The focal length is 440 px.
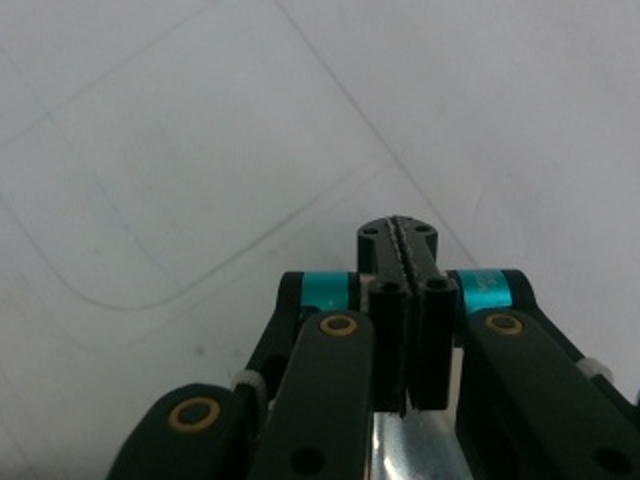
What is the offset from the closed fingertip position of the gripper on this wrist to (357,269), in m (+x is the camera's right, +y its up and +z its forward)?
(-0.006, -0.001, 0.000)

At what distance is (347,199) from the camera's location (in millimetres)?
118

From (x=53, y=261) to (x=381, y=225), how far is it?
90mm

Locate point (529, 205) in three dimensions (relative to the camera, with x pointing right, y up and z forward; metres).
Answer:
(0.057, 0.009, 0.114)

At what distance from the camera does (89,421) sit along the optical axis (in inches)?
4.68

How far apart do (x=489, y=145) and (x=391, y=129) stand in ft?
0.09

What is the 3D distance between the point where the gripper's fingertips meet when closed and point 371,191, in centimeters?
2.1

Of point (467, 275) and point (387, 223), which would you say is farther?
point (387, 223)

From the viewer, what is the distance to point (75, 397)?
120mm

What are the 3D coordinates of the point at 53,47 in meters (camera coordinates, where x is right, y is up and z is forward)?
(-0.076, 0.056, 0.129)

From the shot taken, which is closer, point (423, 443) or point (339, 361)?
point (339, 361)

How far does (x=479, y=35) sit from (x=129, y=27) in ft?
0.33

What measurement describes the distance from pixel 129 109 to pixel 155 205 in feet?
0.09

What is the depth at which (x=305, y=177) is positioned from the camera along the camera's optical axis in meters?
0.12

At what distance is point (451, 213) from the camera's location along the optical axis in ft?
0.38

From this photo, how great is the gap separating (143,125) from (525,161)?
0.349ft

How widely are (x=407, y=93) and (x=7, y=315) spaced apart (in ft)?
0.41

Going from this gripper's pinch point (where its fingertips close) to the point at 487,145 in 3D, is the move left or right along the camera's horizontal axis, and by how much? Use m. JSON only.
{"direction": "right", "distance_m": 0.030}

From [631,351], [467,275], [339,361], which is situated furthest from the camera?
[631,351]

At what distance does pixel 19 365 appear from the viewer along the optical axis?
4.79 inches

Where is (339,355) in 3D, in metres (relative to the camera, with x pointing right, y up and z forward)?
(0.003, -0.017, 0.063)

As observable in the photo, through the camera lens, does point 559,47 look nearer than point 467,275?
No

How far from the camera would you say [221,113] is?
0.404ft

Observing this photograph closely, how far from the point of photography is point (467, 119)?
0.385 feet

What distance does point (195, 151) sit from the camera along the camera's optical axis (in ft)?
0.40

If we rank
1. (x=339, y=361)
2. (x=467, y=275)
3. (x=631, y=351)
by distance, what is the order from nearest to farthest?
(x=339, y=361), (x=467, y=275), (x=631, y=351)

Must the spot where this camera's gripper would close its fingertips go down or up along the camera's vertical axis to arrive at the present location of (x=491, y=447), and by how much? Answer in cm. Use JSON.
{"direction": "down", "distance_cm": 2.5}
